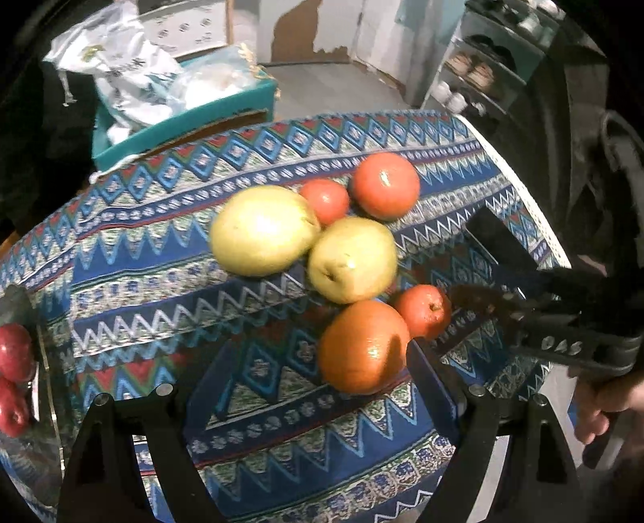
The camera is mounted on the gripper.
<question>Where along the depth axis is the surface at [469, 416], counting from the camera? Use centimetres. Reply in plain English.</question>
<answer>5.9 centimeters.</answer>
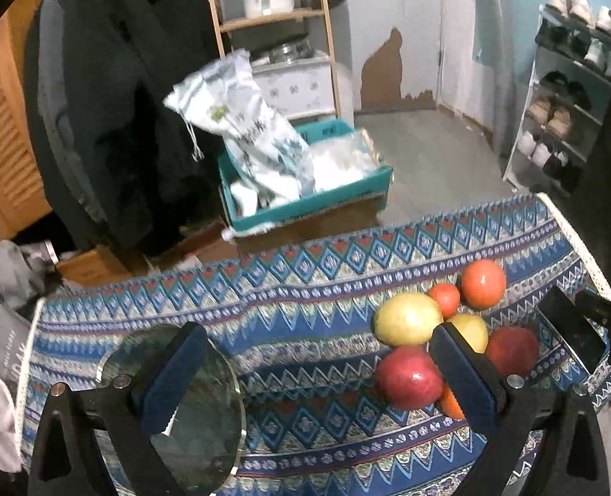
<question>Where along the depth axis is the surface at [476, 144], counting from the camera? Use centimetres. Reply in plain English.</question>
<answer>122.2 centimeters.</answer>
